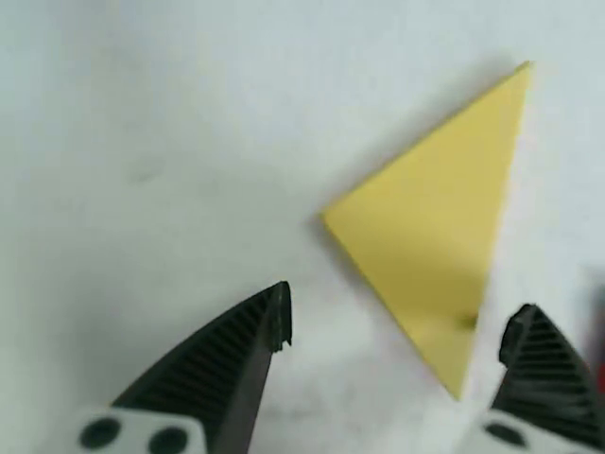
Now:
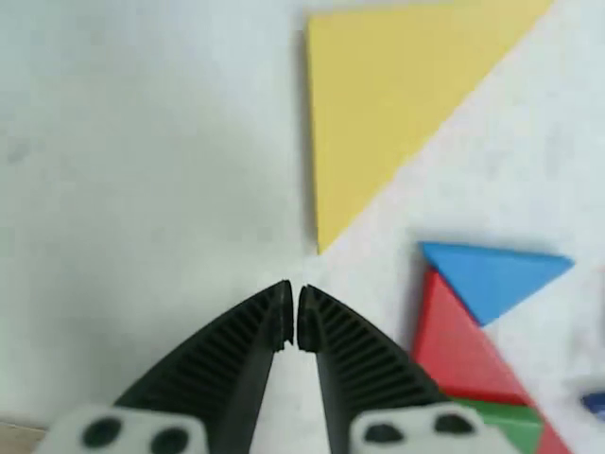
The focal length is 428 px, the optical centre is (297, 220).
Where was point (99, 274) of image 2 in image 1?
[209, 307]
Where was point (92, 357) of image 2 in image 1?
hidden
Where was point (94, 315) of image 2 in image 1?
hidden
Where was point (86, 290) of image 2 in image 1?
[194, 323]
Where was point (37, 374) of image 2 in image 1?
hidden
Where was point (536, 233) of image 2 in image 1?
out of view
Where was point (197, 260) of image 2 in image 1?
[316, 295]
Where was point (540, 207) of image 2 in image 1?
out of view
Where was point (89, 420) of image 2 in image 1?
on the gripper
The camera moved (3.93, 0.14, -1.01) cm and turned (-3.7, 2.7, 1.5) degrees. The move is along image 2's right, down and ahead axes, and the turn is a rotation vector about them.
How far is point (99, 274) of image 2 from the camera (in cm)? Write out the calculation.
Match in image 1: (209, 307)
Lens distortion: small
Corrected for the turn = (209, 307) rotated by (3.7, -2.7, -1.5) degrees = (191, 282)
Disparity in x = 191 − 99 = 92 px
Pixels from centre = 191 − 297 = -106 px
Depth = (focal length × move right − pixels from centre × move ahead) ÷ disparity = (428 × 3.93 − (-106) × (-1.01)) ÷ 92 = (1682.04 − 107.06) ÷ 92 = 1574.98 ÷ 92 = 17.1 cm
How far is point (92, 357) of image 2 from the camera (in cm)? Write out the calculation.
Match in image 1: hidden, so can't triangulate
Depth ≈ 18.3 cm
